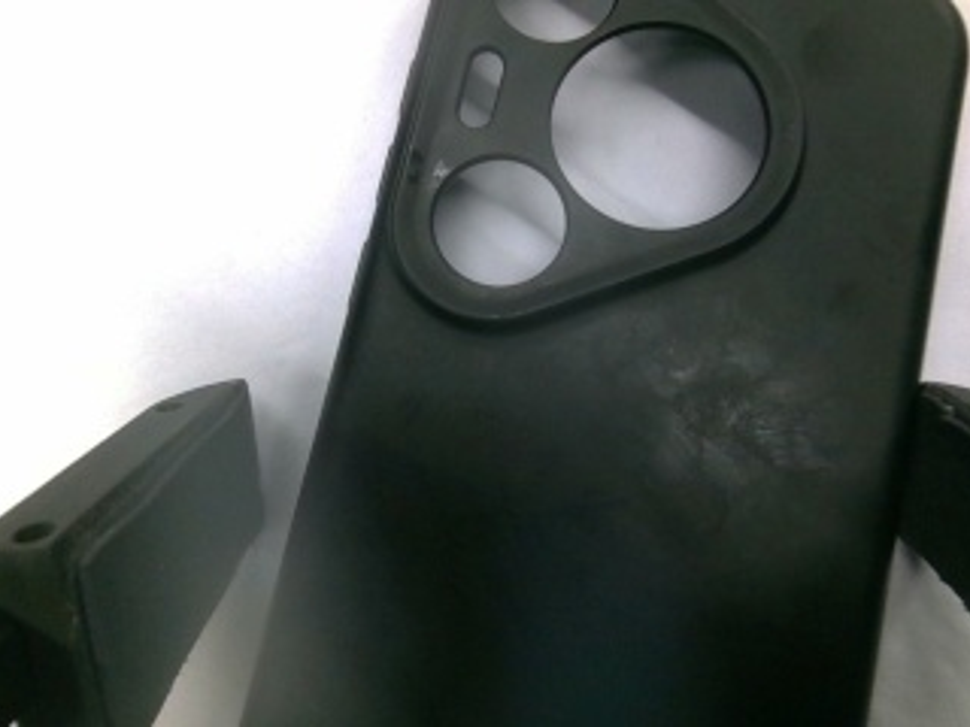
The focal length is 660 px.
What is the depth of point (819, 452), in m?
0.077
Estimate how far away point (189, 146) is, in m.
0.102
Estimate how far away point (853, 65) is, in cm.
9.3
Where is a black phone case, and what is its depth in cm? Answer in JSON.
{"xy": [592, 537], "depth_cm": 7.6}
